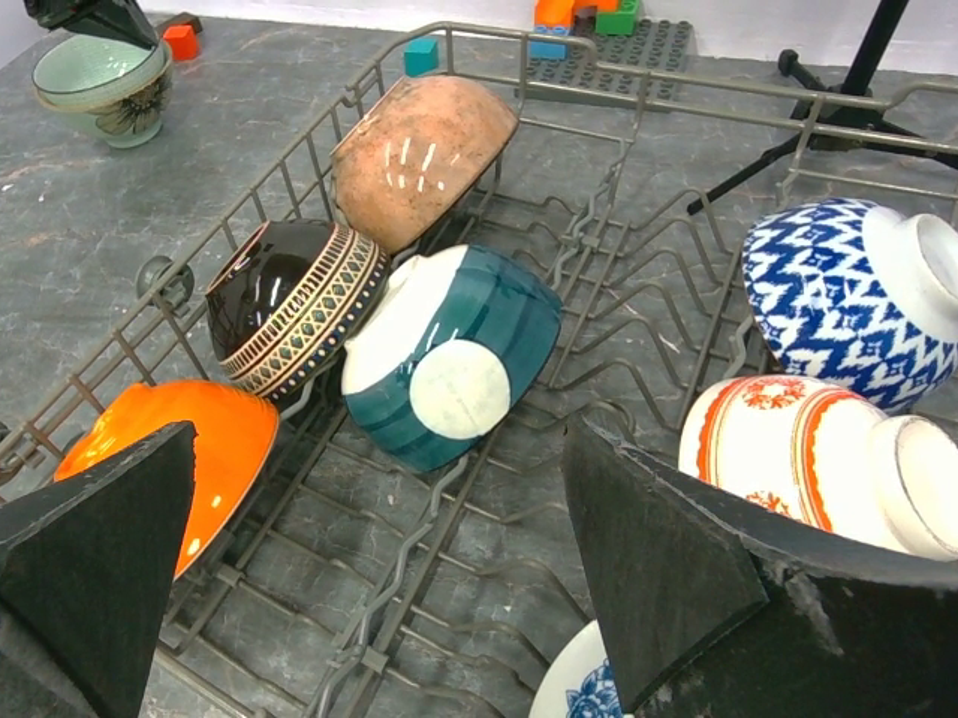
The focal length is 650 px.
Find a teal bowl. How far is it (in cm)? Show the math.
Location: (120, 96)
Endpoints: (33, 85), (168, 97)
Span in pixels = sqrt((168 - 33)^2 + (97 - 85)^2) = 136 px
True span: about 10.8 cm
Depth = focal length * true span / span in pixels = 650 * 10.8 / 136 = 51.6 cm
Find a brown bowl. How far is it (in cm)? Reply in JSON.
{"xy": [425, 142], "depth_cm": 34.5}
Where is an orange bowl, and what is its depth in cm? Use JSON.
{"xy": [231, 418], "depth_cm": 28.3}
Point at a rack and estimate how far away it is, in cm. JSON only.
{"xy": [380, 597], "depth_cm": 30.3}
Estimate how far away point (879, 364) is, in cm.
27.7
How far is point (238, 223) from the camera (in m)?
0.50
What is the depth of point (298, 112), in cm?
58.4
